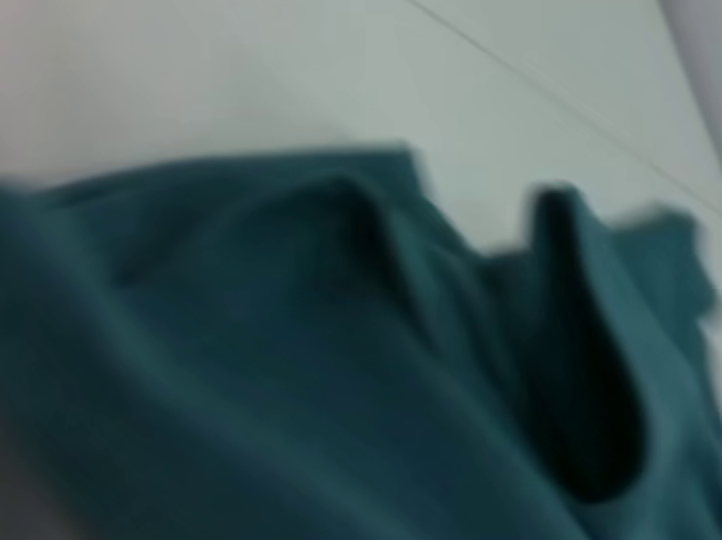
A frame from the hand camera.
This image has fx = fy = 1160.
The distance between the camera and the spot at (x=20, y=452) comes out to 0.216 metres.
The estimated depth of the spot at (x=475, y=190) from the camera is 0.444 metres.
The spot at (x=334, y=129) sits 0.371 metres from the camera.
Subtracting the depth of the spot at (x=395, y=138) from that of the spot at (x=489, y=16) gives 0.141 metres.
